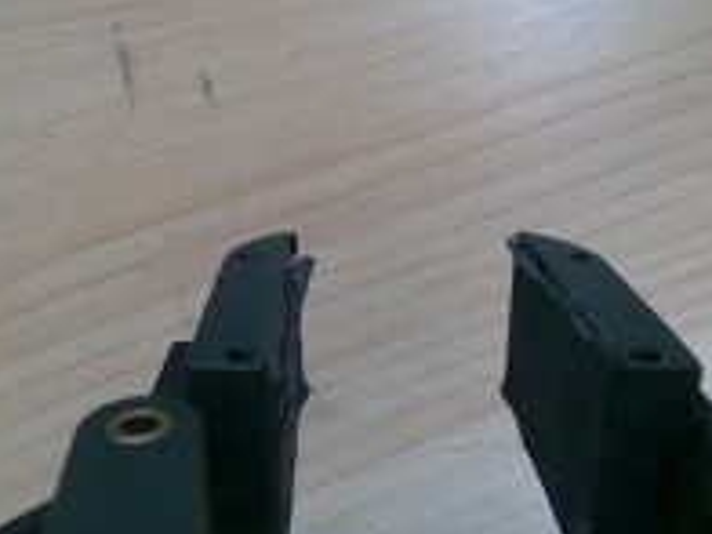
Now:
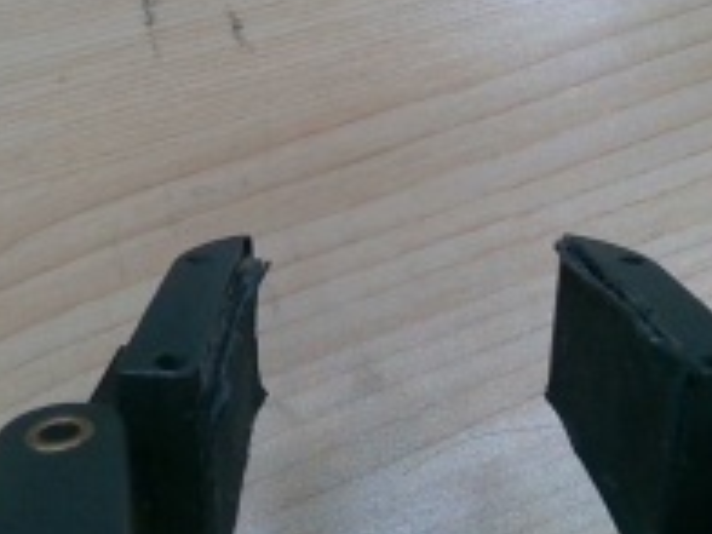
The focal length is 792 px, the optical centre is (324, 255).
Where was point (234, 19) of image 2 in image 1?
[205, 80]
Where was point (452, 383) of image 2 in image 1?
[395, 407]
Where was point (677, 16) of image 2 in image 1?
[607, 72]
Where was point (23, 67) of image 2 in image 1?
[11, 125]
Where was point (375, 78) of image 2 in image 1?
[332, 131]
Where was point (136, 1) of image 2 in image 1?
[116, 64]
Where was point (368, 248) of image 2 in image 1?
[322, 287]
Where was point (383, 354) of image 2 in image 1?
[333, 382]
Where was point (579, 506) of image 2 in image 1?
[507, 517]
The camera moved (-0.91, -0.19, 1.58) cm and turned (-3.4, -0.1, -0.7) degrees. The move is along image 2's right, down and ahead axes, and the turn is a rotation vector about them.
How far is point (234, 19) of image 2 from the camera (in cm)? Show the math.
In image 1: (205, 80)
Lens distortion: small
With the camera's turn undone = (205, 80) rotated by (3.4, 0.1, 0.7) degrees = (207, 29)
Disparity in x = 207 − 234 = -27 px
Pixels from centre = 207 − 324 = -117 px
Depth = (focal length × move right − pixels from centre × move ahead) / disparity = (792 × (-0.91) − (-117) × 1.58) / (-27) = (-720.72 − (-184.86)) / (-27) = -535.86 / (-27) = 19.8 cm
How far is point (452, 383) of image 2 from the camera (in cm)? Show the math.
In image 1: (395, 407)
Lens distortion: small
With the camera's turn undone = (395, 407) rotated by (3.4, 0.1, 0.7) degrees = (394, 360)
Disparity in x = 394 − 452 = -58 px
Pixels from centre = 394 − 324 = 70 px
Depth = (focal length × move right − pixels from centre × move ahead) / disparity = (792 × (-0.91) − 70 × 1.58) / (-58) = (-720.72 − 110.6) / (-58) = -831.32 / (-58) = 14.3 cm
